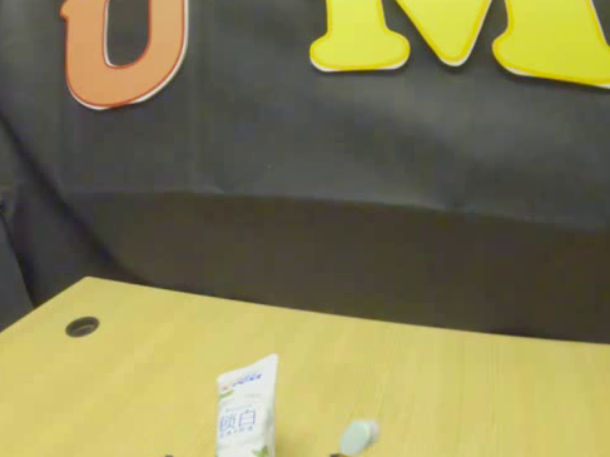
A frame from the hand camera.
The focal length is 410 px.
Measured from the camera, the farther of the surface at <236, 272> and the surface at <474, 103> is the surface at <236, 272>.
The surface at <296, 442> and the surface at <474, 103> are 43.3 centimeters apart.
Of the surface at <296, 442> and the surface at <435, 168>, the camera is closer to the surface at <296, 442>.
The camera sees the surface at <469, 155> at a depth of 41.2 centimeters.
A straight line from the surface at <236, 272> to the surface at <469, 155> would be 36.4 centimeters long.
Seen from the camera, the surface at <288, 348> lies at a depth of 47.7 centimeters.
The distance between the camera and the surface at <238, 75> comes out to 49.5 centimeters.
